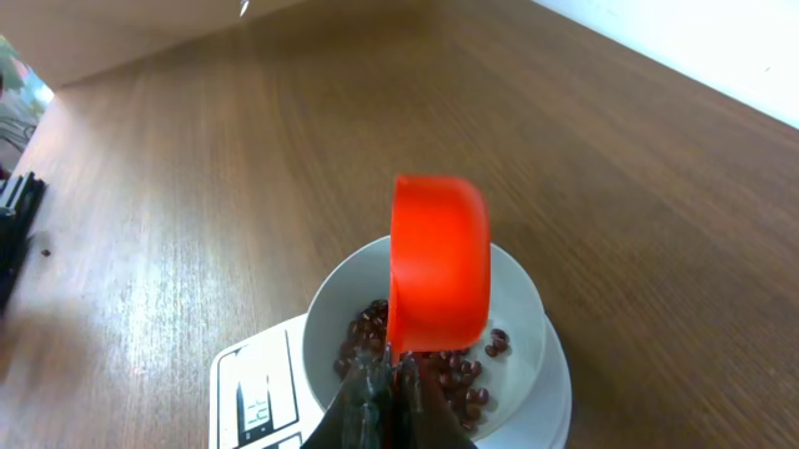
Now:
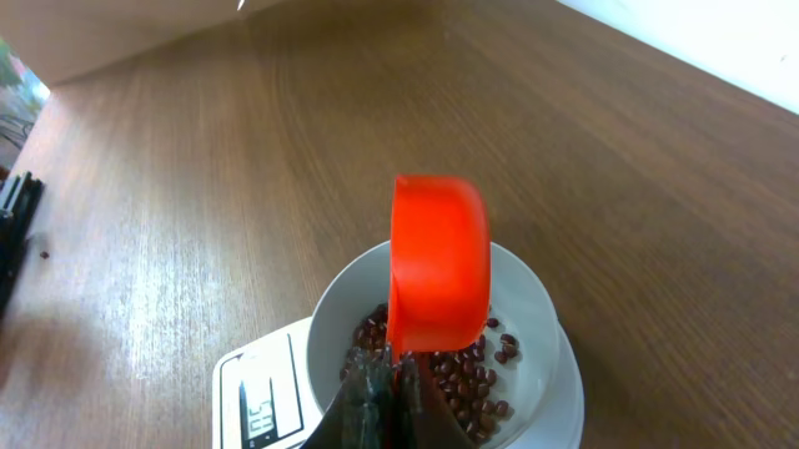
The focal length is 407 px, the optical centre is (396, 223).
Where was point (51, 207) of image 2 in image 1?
[53, 207]
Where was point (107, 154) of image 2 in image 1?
[110, 155]
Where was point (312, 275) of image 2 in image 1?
[310, 273]
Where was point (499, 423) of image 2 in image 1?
[485, 413]
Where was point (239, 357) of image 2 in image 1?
[236, 352]
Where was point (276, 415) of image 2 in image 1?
[272, 408]
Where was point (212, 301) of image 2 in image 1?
[211, 298]
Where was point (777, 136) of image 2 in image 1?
[763, 143]
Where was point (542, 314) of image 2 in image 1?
[530, 309]
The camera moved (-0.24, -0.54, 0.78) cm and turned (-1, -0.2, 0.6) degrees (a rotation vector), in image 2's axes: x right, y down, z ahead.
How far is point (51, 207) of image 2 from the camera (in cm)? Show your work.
Match in image 1: (53, 207)
Lens distortion: small
Without the rotation = (53, 207) rotated by (1, 0.2, -0.6) degrees = (55, 204)
Disparity in x = 55 - 51 = 4 px, too small to triangulate
Depth ~ 49.4 cm
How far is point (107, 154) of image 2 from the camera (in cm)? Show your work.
Match in image 1: (110, 155)
Lens distortion: small
Without the rotation = (110, 155) rotated by (1, 0.2, -0.6) degrees = (111, 151)
Disparity in x = 111 - 107 = 4 px, too small to triangulate
Depth ~ 55.2 cm
